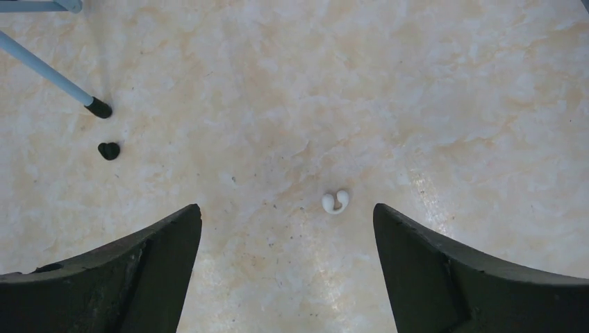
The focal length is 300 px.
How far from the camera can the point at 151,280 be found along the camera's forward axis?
9.5 centimetres

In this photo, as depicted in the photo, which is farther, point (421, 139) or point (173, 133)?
point (173, 133)

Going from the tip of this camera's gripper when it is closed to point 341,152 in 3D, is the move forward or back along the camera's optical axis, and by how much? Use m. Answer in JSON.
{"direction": "forward", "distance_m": 0.165}

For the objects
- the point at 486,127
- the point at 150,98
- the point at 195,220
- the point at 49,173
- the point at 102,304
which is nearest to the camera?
the point at 102,304

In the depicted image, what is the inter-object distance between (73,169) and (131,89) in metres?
0.130

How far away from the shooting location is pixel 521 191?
0.902 ft

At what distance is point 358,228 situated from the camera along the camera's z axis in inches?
11.97

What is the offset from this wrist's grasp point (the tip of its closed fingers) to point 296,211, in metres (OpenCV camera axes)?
(0.006, 0.025, 0.170)

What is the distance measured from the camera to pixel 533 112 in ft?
0.911

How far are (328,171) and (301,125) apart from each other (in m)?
0.059

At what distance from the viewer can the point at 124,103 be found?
1.236 feet

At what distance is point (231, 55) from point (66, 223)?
0.987ft

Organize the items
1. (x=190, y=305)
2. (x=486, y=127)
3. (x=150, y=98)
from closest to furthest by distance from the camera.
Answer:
(x=486, y=127), (x=190, y=305), (x=150, y=98)

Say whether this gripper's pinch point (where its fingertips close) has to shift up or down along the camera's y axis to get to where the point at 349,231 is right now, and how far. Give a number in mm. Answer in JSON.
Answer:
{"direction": "down", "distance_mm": 43}

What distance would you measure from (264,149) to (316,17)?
0.157 meters

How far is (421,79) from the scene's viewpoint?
11.88 inches

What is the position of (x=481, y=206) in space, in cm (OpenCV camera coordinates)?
(17.7, 3.6, 28.1)

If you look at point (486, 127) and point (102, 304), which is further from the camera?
point (486, 127)

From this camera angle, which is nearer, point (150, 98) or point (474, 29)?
point (474, 29)

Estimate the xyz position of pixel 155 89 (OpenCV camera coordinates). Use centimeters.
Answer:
(-17.1, -9.8, 36.8)

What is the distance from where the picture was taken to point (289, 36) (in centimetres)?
33.6

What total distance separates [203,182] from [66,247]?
0.209m

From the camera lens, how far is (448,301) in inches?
3.08

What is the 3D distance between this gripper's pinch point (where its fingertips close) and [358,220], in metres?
0.173

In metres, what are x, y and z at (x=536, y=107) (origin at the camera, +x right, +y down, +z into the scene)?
(0.226, -0.057, 0.277)

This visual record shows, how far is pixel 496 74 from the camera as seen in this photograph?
28.7 cm

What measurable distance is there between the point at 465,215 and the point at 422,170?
0.187ft
